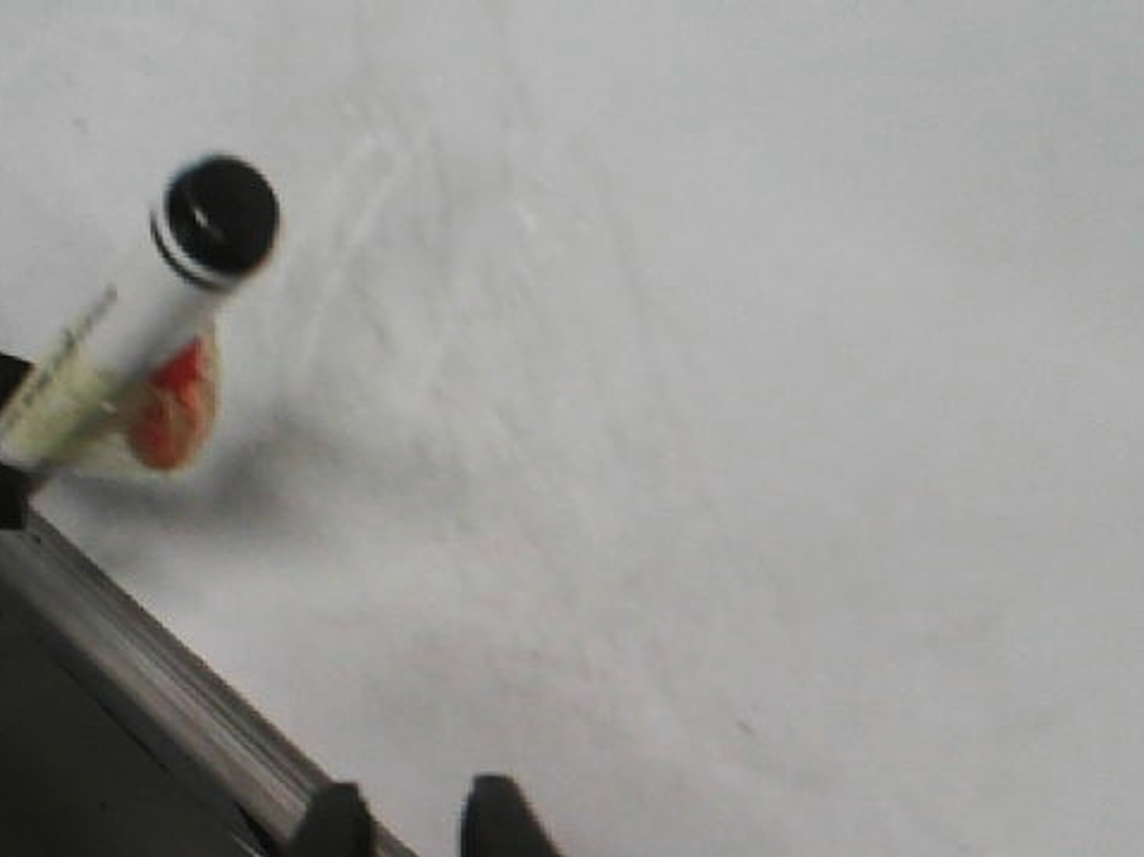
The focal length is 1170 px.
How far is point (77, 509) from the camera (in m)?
0.299
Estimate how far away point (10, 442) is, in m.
0.212
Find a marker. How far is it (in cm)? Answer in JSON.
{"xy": [216, 220], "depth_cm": 14.8}
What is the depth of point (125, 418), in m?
0.195
